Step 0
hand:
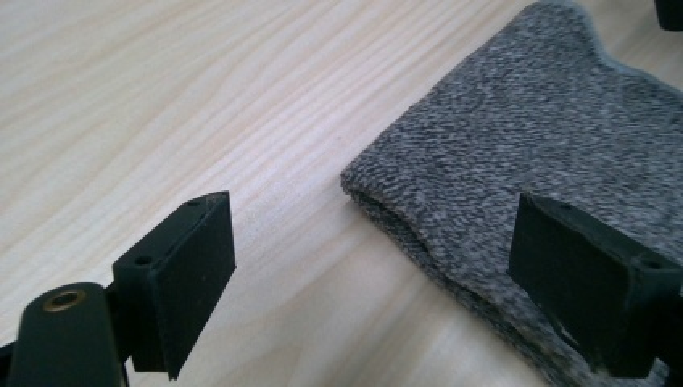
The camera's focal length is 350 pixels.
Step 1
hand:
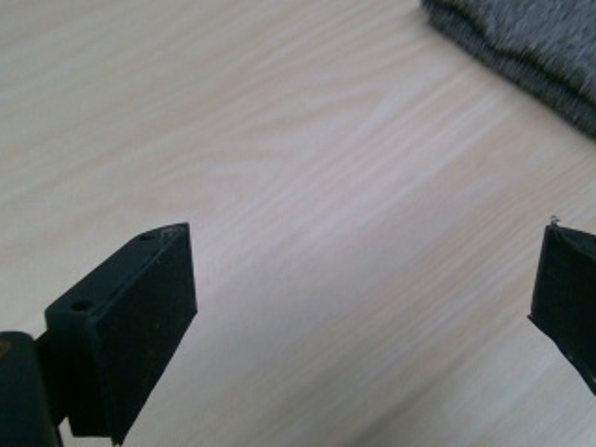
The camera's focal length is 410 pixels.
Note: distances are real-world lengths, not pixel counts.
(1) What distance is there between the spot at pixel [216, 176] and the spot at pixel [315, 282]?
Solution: 2.7 inches
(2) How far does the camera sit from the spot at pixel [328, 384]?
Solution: 5.4 inches
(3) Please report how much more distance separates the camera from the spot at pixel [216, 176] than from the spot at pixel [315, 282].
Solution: 1.2 inches
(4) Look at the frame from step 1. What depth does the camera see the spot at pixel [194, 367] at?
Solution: 5.7 inches
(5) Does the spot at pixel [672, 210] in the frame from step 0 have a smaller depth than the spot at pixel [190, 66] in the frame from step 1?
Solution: Yes
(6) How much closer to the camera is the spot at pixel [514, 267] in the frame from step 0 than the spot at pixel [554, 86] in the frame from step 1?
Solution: 3.2 inches
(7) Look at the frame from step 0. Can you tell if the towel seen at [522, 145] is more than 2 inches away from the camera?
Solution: Yes
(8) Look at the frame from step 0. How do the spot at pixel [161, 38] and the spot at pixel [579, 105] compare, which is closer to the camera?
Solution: The spot at pixel [579, 105]
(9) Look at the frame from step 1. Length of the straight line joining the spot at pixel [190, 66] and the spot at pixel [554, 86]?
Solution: 7.2 inches
